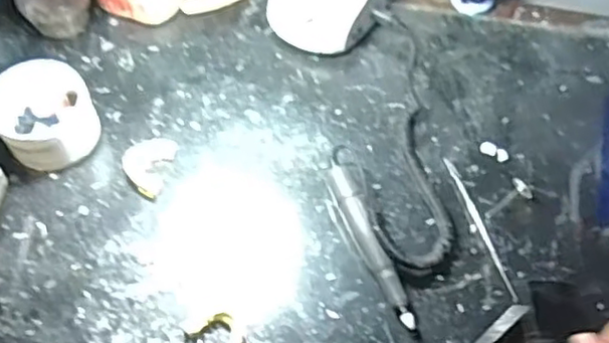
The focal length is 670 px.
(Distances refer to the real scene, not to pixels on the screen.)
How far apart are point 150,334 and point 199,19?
37.8 centimetres

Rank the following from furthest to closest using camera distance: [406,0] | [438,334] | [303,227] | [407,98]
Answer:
[406,0]
[407,98]
[303,227]
[438,334]

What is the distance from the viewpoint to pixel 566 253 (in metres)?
0.63

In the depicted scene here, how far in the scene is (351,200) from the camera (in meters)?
0.63

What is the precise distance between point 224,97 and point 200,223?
150 mm

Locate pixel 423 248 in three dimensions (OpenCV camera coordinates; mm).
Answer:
(113, 74, 637)

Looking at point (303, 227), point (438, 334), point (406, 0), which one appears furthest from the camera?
point (406, 0)

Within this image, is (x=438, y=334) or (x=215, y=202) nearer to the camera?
(x=438, y=334)

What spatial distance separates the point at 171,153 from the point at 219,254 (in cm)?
12.2

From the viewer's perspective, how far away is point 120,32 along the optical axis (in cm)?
77.0

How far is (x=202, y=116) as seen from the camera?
0.71m

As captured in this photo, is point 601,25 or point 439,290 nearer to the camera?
point 439,290

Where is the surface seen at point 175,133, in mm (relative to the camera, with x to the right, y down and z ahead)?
(-134, -39, 698)

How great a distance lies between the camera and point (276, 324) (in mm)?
594

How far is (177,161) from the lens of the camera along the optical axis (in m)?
0.68

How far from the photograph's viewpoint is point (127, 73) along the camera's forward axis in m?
0.74

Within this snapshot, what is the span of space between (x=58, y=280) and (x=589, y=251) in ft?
1.62

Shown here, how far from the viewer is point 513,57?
75.5cm

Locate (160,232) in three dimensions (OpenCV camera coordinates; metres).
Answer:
(-0.138, 0.059, 0.641)

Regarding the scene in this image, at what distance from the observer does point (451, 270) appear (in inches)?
24.50

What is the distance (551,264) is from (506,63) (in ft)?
0.79

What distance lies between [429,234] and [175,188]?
252mm

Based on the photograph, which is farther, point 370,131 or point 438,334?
point 370,131
